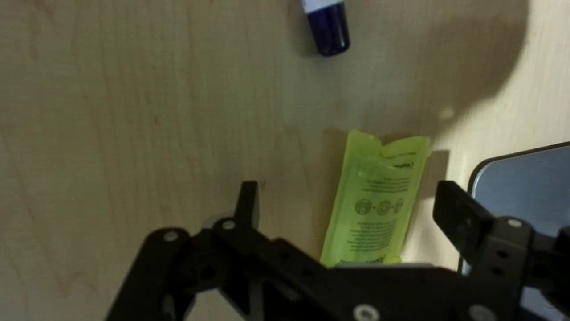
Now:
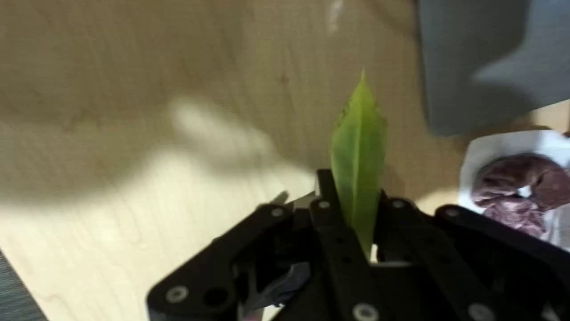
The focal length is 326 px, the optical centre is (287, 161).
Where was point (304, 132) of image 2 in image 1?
out of view
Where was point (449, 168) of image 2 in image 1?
out of view
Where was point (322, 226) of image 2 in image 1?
on the gripper
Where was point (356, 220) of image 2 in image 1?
moved
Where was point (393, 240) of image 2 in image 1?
on the gripper
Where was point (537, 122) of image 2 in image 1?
out of view
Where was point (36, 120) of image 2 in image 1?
out of view
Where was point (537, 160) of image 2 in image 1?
out of view
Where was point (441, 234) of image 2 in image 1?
on the gripper
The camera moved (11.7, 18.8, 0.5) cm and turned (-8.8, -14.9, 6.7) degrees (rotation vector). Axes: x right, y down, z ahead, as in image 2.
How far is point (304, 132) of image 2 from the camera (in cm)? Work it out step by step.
Match in image 1: out of view, so can't triangulate
Depth ~ 26.2 cm
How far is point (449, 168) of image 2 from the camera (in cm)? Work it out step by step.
Match in image 1: out of view, so can't triangulate
Depth ~ 30.0 cm
